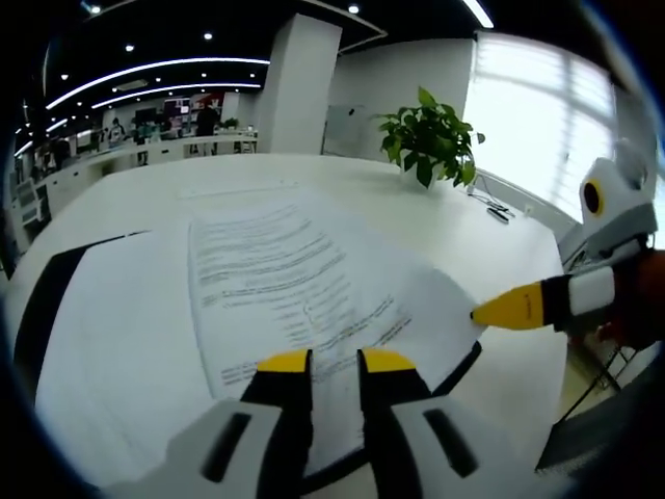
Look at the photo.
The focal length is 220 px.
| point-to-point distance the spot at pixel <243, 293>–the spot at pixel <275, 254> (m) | 0.063 |
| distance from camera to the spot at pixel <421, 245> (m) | 0.308 |
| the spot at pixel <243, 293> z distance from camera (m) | 0.158 |
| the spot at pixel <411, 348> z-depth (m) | 0.132 |
